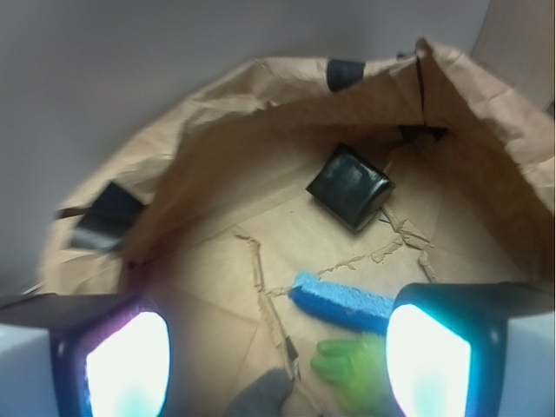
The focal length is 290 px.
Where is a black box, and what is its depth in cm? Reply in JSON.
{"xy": [349, 185], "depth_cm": 19.4}
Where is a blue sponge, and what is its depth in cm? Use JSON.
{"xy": [344, 305], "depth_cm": 16.4}
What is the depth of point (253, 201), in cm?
22.7
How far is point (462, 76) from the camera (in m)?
0.11
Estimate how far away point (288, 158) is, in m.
0.23
